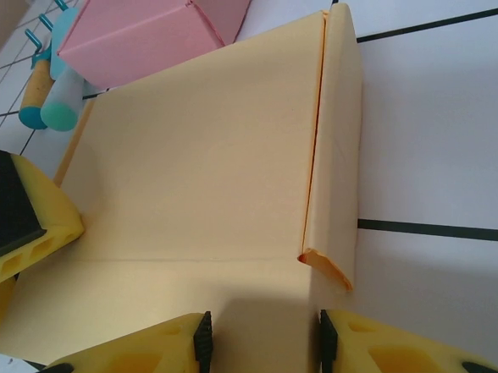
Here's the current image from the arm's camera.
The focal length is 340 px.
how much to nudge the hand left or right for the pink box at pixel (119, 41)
Left by 9.9 cm

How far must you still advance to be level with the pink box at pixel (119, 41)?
Roughly 19.0 cm

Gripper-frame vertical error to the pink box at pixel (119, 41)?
Up by 7.2 cm

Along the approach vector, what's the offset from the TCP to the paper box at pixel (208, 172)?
Roughly 5.6 cm

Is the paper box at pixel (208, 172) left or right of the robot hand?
Left

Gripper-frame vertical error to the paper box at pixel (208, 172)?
Up by 2.5 cm

